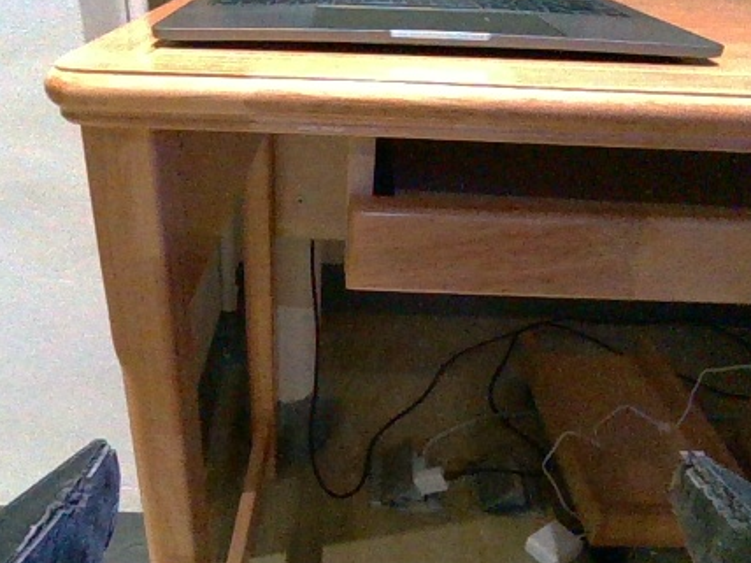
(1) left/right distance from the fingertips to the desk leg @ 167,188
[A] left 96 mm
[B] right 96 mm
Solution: A
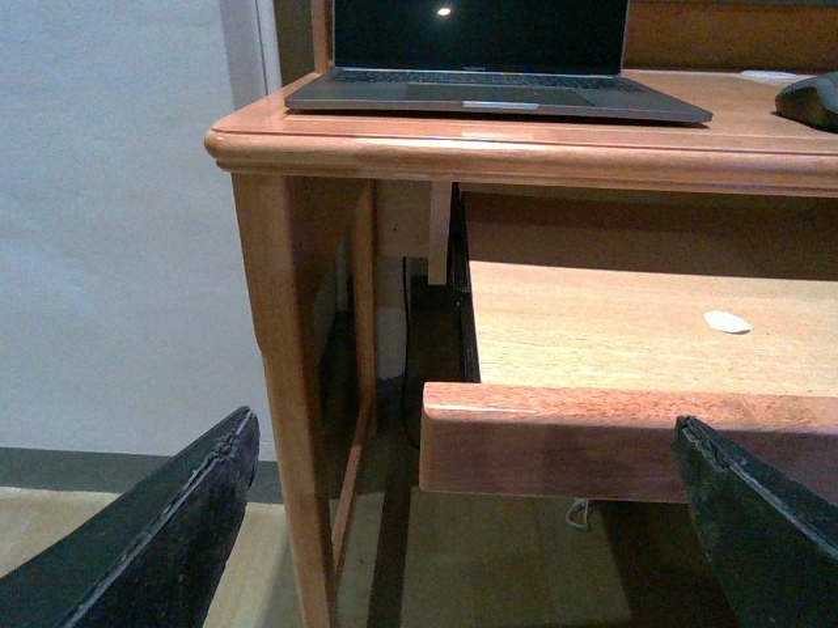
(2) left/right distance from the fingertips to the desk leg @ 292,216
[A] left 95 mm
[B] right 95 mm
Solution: A
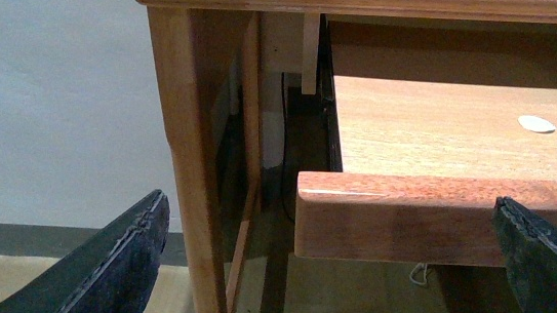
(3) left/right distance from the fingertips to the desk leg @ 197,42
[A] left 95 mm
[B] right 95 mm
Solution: A
